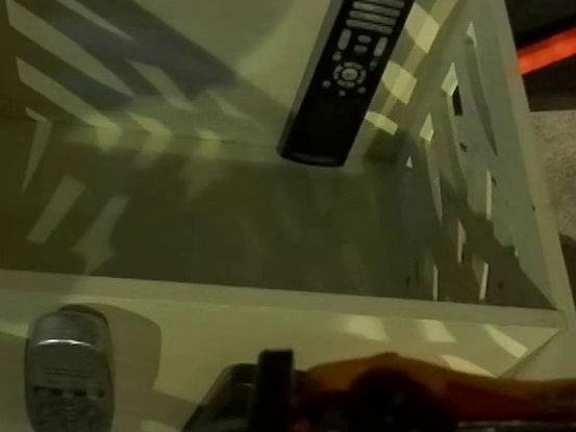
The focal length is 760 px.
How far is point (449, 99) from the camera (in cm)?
59.1
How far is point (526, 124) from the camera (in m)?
0.478
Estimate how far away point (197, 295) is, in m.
0.377
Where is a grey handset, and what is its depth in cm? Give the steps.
Location: (68, 351)
Opposite edges: (24, 373), (113, 373)
Apparent span = 113 - 24 = 89 px
Actual span ~ 4.3 cm
Depth = focal length * actual span / apparent span = 760 * 4.3 / 89 = 36.7 cm
